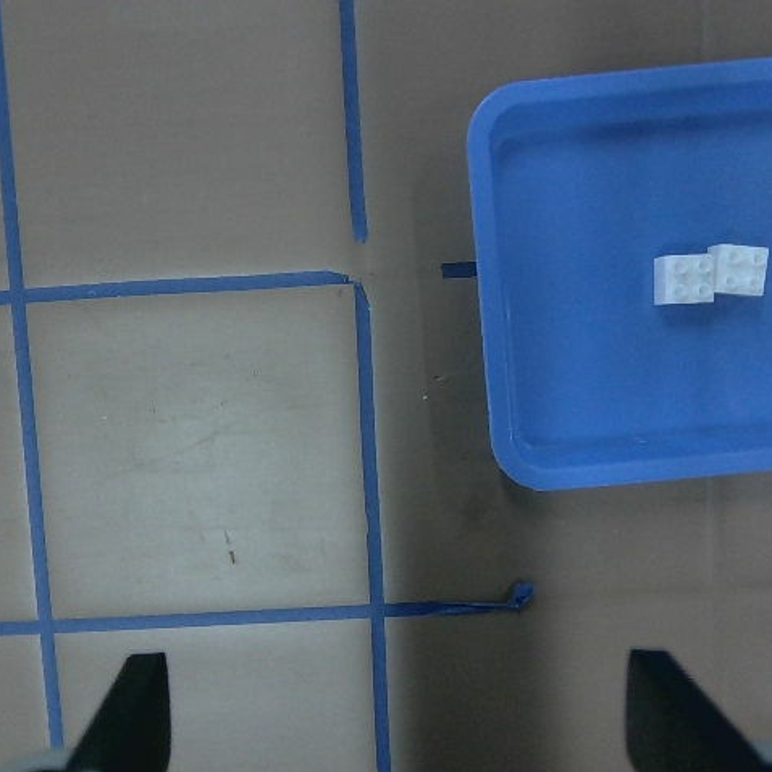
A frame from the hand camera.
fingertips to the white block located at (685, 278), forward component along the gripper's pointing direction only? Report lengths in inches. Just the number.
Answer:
13.7
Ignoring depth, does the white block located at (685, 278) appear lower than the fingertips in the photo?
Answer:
no
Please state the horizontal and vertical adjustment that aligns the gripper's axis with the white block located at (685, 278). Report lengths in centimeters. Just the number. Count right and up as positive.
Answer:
21.5, 9.6
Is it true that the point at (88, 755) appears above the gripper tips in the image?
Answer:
no
